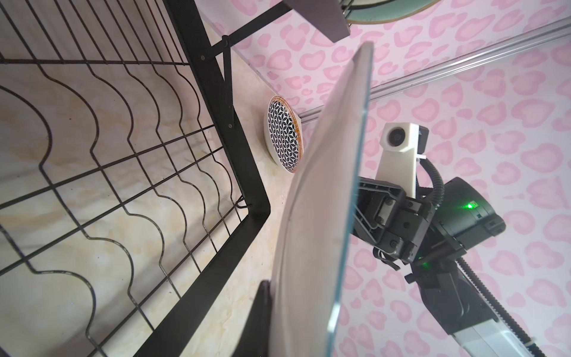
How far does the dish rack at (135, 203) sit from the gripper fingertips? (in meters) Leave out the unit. 0.199
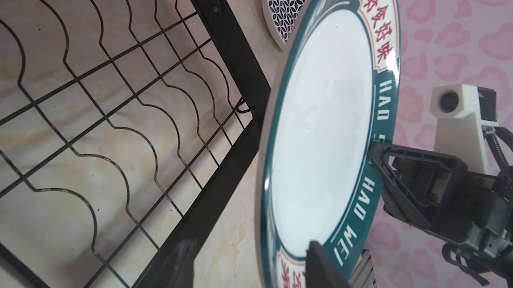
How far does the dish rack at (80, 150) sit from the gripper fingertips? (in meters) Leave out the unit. 0.188
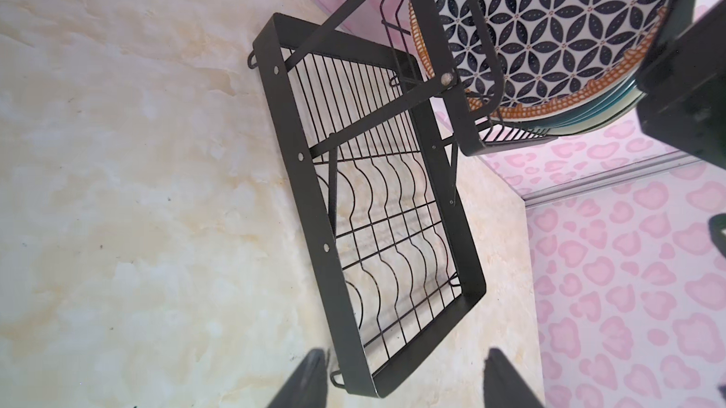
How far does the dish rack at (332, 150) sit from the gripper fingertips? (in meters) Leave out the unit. 0.246
